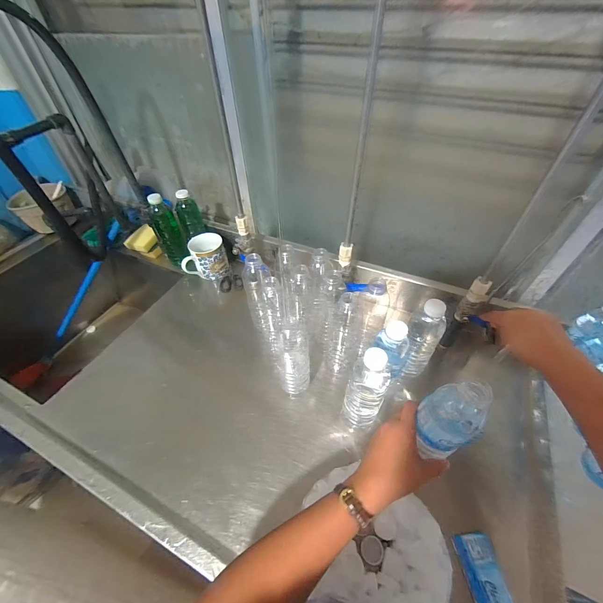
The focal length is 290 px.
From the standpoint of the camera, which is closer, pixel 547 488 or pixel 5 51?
pixel 547 488

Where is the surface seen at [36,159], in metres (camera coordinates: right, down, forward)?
(-0.971, -0.519, 1.050)

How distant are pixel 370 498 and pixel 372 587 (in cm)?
15.4

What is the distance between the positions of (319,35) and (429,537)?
99.5 cm

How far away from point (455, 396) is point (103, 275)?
1.199m

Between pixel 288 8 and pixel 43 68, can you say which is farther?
pixel 43 68

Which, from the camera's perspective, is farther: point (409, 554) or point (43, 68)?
point (43, 68)

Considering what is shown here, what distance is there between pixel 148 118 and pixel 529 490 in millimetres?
1215

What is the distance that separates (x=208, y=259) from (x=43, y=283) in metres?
0.783

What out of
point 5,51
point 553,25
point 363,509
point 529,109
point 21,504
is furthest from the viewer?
point 21,504

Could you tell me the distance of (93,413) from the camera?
1.821 feet

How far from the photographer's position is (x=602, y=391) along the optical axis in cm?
31.0

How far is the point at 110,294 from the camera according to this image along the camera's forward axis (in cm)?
111.7

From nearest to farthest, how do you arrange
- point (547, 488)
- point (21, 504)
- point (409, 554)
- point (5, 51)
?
point (409, 554) < point (547, 488) < point (5, 51) < point (21, 504)

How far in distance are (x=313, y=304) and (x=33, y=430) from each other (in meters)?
0.594

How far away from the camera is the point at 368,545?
0.416m

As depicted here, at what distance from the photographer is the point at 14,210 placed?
92.5 centimetres

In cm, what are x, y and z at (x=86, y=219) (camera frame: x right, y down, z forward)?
(-74.7, -28.5, 99.6)

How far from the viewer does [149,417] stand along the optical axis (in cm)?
57.1

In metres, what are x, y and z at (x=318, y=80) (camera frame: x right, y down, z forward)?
(0.042, -0.565, 0.733)

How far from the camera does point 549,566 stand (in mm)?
401

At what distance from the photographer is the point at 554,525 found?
16.68 inches

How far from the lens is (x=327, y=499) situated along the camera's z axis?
0.345m
